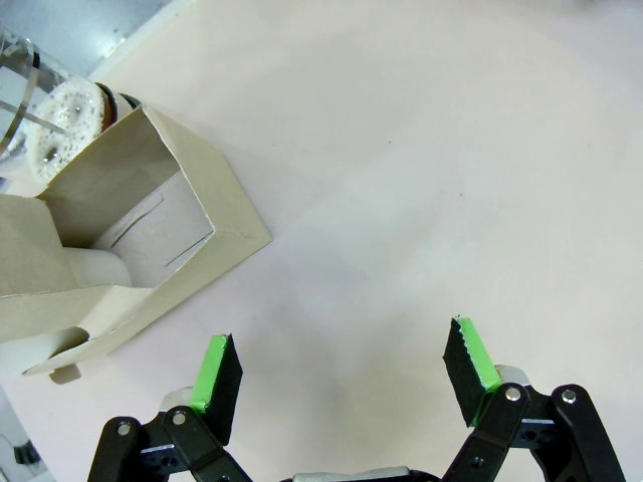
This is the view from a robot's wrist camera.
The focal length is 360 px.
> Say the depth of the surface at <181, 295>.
22.1 cm from the camera.
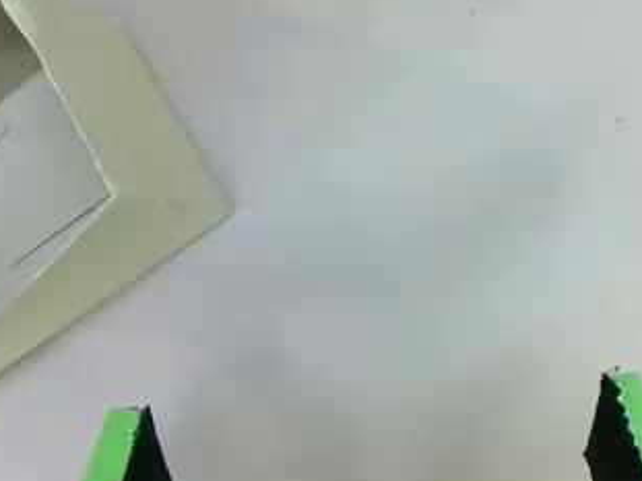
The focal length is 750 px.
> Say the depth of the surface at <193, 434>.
24.7 cm from the camera.
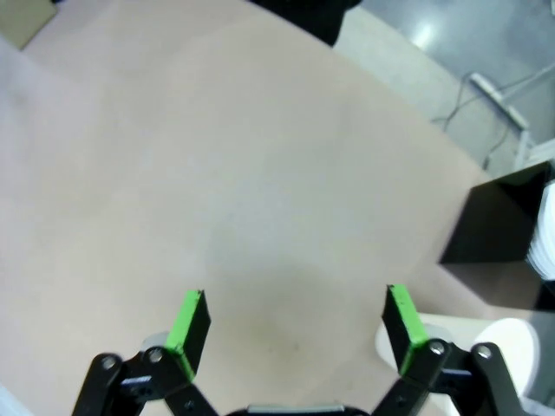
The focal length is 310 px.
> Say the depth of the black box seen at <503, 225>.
25.1 cm from the camera.
